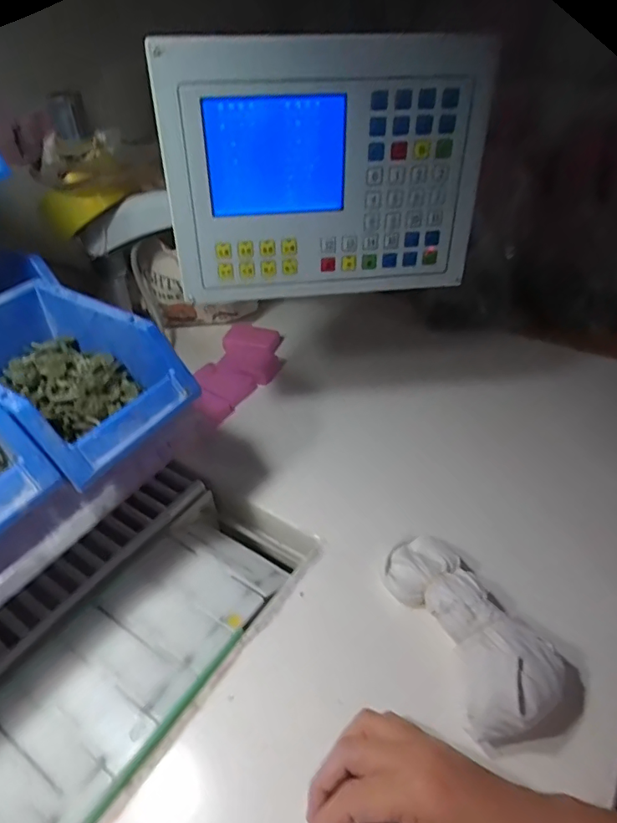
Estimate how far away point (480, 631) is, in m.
0.372
